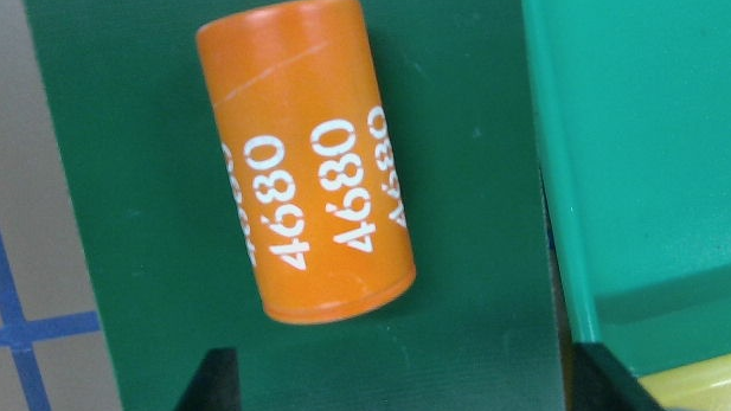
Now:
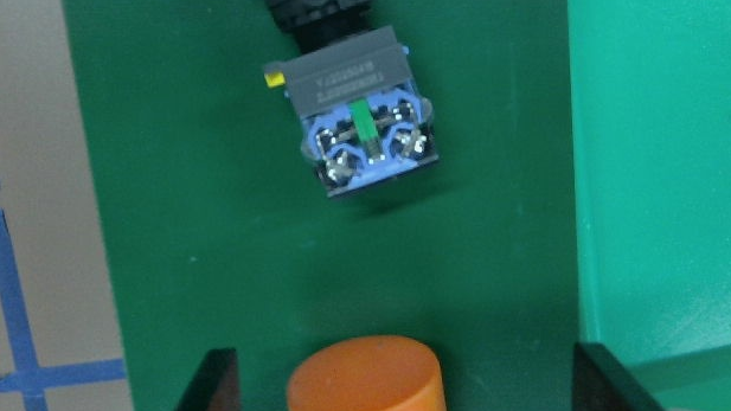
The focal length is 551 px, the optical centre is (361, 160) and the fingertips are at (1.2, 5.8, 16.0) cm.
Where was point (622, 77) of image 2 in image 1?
[591, 1]
